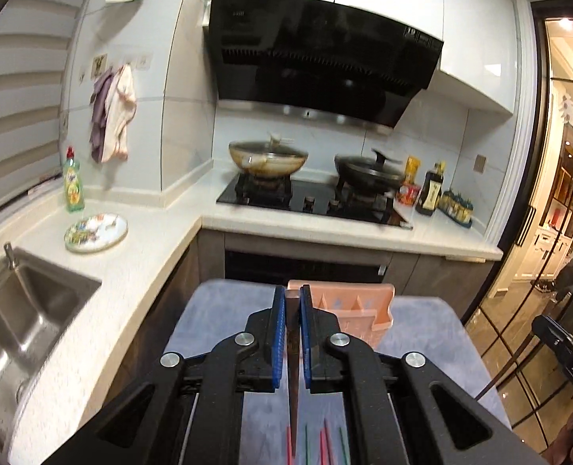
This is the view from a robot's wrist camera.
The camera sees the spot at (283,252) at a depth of 80.6 cm.
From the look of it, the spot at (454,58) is 61.3 cm from the camera.
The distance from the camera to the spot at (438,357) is 40.6 cm.
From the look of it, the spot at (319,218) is 83.5 cm from the camera.
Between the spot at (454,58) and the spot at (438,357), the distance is 105.7 cm.
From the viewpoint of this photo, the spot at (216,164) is 123.9 cm away.
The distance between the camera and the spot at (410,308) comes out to 55.3 cm.
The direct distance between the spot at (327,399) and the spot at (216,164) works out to 119.6 cm.
